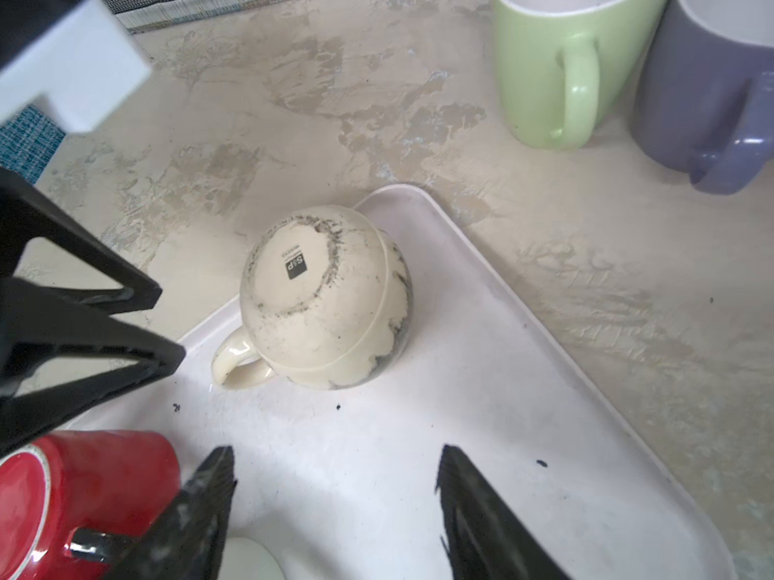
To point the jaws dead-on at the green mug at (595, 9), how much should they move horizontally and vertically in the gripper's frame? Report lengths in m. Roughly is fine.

It's 0.12 m right and 0.11 m up.

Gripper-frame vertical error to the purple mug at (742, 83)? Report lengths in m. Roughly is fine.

Go 0.09 m up.

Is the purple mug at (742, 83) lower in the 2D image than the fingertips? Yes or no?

No.

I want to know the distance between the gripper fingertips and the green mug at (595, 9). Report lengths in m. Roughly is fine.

About 0.21 m straight-line.

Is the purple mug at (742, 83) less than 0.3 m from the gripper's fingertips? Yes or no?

yes

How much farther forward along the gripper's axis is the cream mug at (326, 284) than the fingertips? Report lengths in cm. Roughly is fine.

9 cm from the fingertips.

